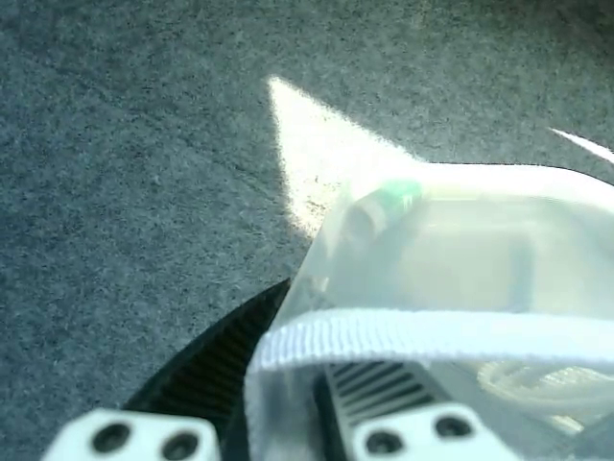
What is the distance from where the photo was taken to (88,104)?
0.913ft

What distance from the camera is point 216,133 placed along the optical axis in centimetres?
28.0

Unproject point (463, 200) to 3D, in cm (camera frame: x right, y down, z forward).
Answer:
(9.4, -1.8, 26.2)

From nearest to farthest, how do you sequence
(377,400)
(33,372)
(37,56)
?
1. (377,400)
2. (33,372)
3. (37,56)

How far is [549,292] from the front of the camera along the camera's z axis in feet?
0.823

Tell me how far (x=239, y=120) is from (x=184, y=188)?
0.057 meters

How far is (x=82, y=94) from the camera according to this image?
0.279 meters

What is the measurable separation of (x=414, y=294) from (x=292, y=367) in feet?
0.546

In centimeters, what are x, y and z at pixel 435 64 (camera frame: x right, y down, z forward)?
(8.8, -11.4, 29.9)

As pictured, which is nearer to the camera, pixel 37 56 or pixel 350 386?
pixel 350 386

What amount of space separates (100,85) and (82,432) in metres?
0.263

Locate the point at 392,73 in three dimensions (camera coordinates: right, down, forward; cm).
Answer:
(5.8, -10.7, 29.6)

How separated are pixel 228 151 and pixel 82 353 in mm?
148

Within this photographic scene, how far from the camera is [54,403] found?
24.3 cm

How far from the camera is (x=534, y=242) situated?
25.7 centimetres

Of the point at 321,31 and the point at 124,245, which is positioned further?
the point at 321,31

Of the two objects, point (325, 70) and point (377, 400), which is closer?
point (377, 400)

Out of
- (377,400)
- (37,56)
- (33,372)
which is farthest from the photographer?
(37,56)

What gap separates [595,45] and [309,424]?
0.345m

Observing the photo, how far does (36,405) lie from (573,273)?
31.4cm

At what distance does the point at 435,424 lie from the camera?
74 mm

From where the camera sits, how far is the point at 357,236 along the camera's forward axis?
0.259 metres

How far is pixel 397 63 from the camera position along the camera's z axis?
29.8cm
